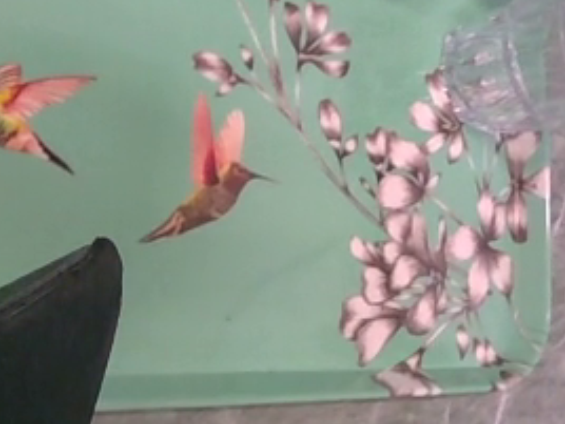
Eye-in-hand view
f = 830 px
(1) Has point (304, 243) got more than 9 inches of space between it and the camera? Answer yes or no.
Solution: Yes
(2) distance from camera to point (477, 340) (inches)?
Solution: Roughly 17.4 inches
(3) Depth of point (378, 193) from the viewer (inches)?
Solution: Roughly 16.2 inches
